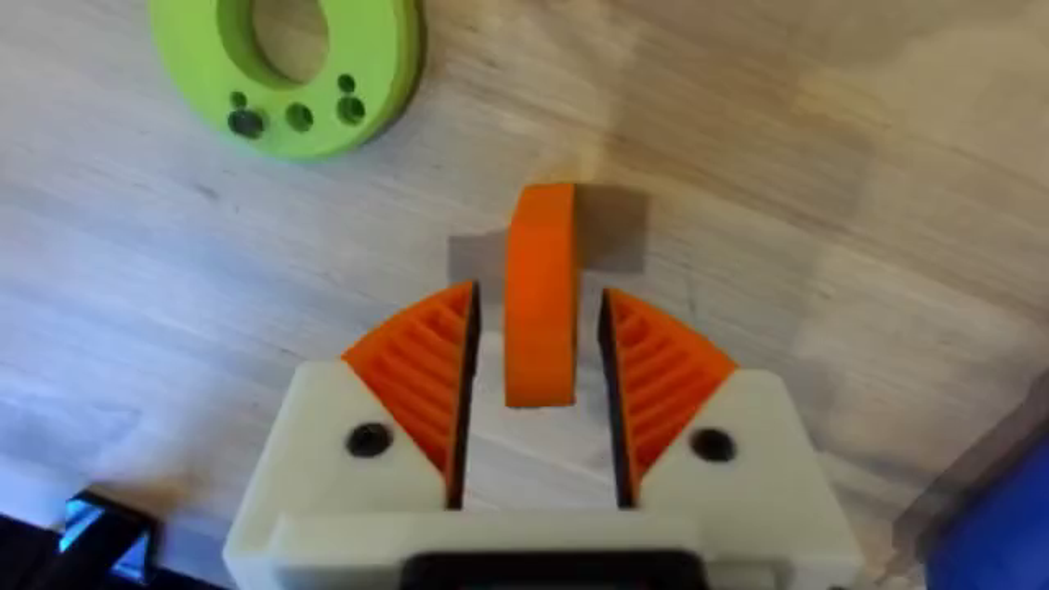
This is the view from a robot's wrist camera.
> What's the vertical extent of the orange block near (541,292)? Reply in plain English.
I'd say 0.089 m.
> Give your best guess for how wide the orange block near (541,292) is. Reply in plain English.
It's about 0.020 m across.
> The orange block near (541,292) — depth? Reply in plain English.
Roughly 0.162 m from the viewpoint.
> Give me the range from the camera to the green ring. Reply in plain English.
Its depth is about 0.201 m.
